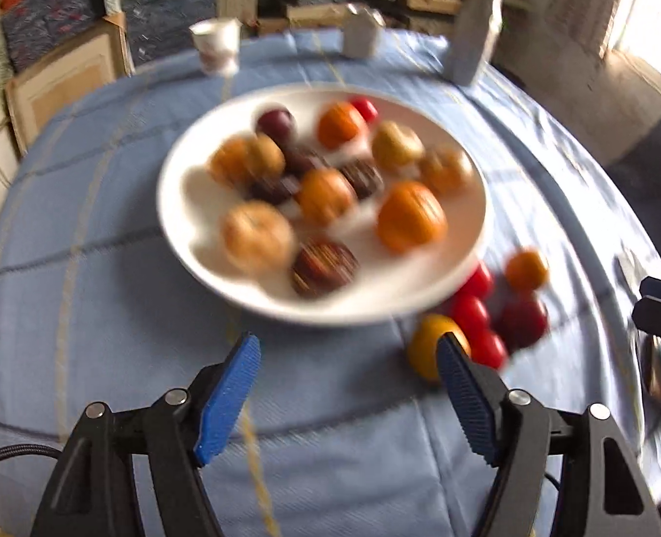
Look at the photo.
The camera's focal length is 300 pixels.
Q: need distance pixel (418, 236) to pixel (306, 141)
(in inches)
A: ~6.0 in
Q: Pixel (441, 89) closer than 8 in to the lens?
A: no
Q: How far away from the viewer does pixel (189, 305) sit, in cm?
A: ~19.0 cm
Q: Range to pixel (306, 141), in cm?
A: ~26.6 cm
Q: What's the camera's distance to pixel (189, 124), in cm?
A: ~29.5 cm
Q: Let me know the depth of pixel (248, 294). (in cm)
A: ~16.4 cm
